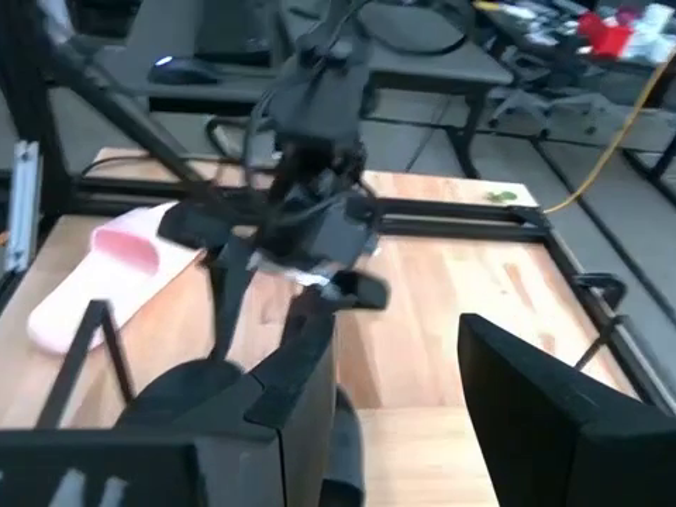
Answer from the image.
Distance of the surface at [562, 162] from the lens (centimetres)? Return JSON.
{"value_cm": 305.1}
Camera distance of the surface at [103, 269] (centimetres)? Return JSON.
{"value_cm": 53.4}
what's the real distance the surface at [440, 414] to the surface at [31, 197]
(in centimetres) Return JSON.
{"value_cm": 53.3}
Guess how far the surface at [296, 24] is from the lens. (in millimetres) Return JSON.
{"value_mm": 1062}
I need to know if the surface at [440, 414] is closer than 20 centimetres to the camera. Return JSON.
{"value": false}
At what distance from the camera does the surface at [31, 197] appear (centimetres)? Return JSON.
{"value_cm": 56.6}
